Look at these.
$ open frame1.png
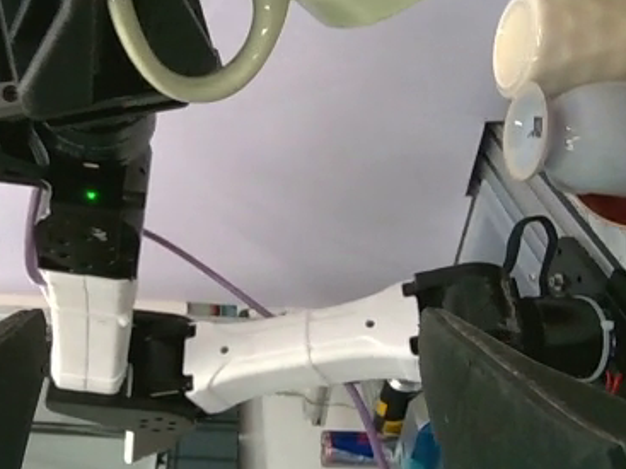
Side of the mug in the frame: right.
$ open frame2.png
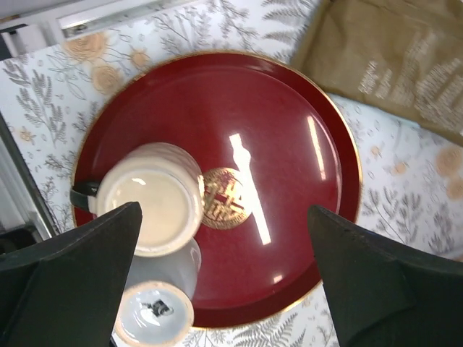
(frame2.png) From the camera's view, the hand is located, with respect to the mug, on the right.
